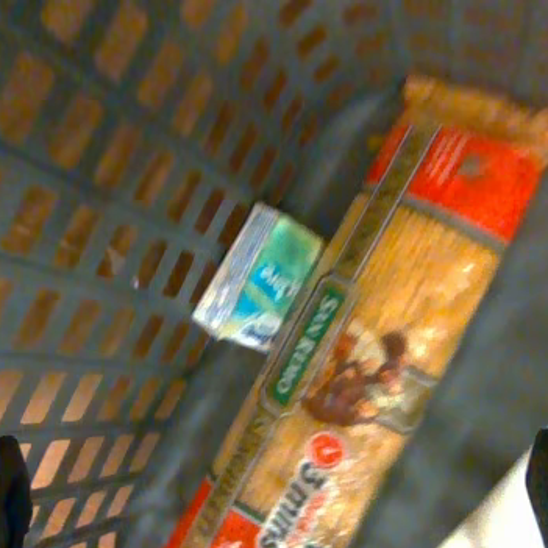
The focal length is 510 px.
in this photo, which way does the grey basket at (27, 180) have to slide to end up at the pasta pack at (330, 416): right or left?
a: right
b: left
a
Relative to the photo, should the pasta pack be pushed down or up so it arrives at the grey basket at (27, 180)?
a: down
b: up
b
Suppose the gripper extends 7 cm forward. Do the fingertips end up beyond the point level with the pasta pack?
a: No
b: Yes
a
